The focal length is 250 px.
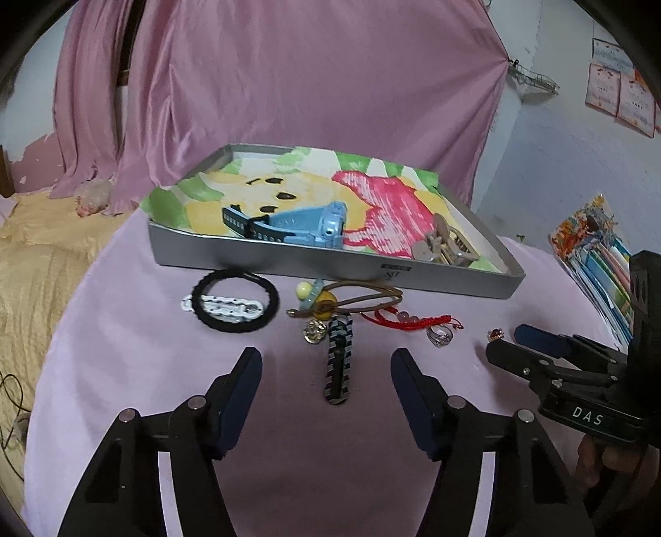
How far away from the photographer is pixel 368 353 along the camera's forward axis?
151 mm

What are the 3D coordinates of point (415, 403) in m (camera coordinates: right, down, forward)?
(0.032, 0.041, 0.080)

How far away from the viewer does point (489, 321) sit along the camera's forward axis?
0.650ft

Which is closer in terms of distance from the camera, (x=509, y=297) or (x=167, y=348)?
(x=167, y=348)

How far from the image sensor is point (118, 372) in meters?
0.100

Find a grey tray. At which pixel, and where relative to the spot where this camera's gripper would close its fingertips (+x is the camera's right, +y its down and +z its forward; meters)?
[330, 264], offset (0.003, -0.051, 0.041)

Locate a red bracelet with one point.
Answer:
(407, 320)

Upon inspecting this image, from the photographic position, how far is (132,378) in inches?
4.00

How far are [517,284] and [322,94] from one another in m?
0.899

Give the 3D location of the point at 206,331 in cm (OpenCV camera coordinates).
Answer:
(-7.1, 2.6, 13.6)

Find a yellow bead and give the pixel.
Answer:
(326, 307)

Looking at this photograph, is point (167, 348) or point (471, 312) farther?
point (471, 312)

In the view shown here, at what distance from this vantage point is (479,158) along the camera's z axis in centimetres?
102.6

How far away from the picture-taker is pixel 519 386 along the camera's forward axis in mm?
150

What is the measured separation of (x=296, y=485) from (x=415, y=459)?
0.062 meters

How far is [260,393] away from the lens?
0.389 ft

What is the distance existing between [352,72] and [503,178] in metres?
0.974

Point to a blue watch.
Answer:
(314, 225)

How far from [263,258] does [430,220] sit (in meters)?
0.248

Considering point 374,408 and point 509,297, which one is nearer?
point 374,408

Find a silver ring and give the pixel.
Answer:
(441, 336)

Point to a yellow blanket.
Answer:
(33, 255)

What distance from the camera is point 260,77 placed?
0.641 metres
